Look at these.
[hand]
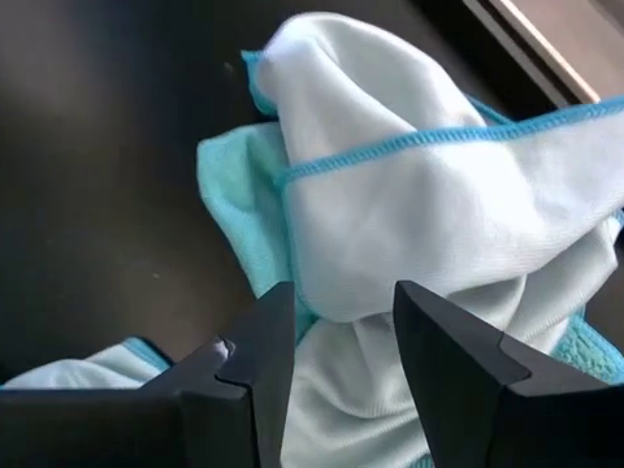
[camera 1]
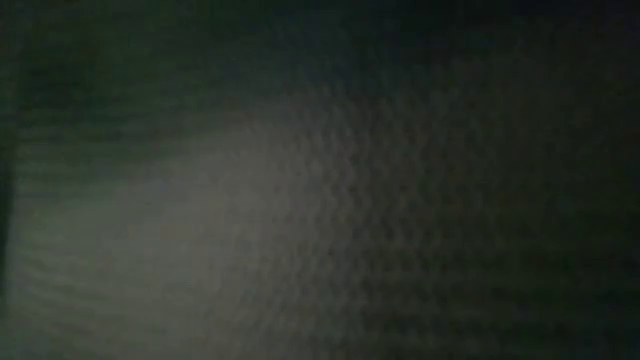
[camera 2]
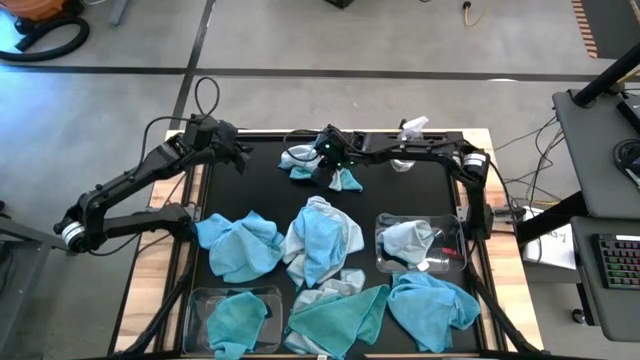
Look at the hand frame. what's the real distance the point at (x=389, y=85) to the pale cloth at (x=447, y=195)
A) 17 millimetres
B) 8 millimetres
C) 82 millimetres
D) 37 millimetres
C) 82 millimetres
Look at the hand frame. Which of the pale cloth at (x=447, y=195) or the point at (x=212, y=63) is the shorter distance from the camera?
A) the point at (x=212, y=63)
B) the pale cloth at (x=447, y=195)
B) the pale cloth at (x=447, y=195)
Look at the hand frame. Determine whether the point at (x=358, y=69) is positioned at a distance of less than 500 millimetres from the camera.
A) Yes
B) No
A) Yes
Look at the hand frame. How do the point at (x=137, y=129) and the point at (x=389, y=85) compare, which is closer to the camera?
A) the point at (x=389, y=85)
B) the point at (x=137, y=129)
A) the point at (x=389, y=85)
